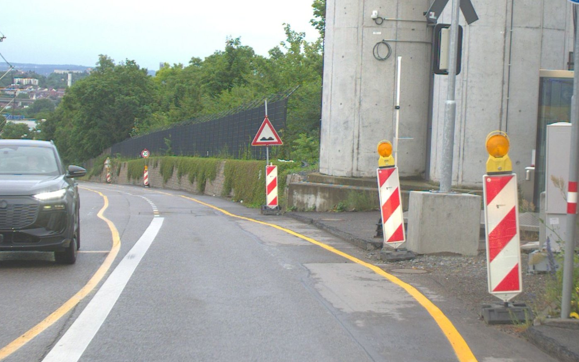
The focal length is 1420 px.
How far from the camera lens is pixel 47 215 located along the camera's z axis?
18.0 meters

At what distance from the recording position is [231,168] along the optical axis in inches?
2552

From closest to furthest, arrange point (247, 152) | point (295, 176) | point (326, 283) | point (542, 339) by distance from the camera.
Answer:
point (542, 339), point (326, 283), point (295, 176), point (247, 152)

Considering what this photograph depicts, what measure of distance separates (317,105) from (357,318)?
129 feet

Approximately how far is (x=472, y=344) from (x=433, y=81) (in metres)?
24.9

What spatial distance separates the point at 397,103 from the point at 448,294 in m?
20.8

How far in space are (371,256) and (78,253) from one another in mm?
4128

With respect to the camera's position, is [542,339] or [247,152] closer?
[542,339]

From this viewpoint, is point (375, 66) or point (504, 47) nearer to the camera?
point (504, 47)

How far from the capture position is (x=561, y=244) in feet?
56.8

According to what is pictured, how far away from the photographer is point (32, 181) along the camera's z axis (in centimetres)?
1814

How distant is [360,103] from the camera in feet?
118

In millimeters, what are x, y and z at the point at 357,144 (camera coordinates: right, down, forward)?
(1720, -916, 35937)

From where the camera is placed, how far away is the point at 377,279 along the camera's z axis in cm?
1658

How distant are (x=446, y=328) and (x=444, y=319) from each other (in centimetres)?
62

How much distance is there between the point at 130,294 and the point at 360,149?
71.5 ft

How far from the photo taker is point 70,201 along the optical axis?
59.6 feet

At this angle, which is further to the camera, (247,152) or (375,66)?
(247,152)

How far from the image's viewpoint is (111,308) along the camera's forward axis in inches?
518

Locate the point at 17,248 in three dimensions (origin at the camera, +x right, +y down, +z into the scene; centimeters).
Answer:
(-345, 85, 1795)

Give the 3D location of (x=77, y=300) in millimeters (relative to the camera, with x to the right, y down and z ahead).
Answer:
(-2079, 1168, 13888)

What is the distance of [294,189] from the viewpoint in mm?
40989

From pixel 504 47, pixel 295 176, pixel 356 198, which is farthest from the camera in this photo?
pixel 295 176
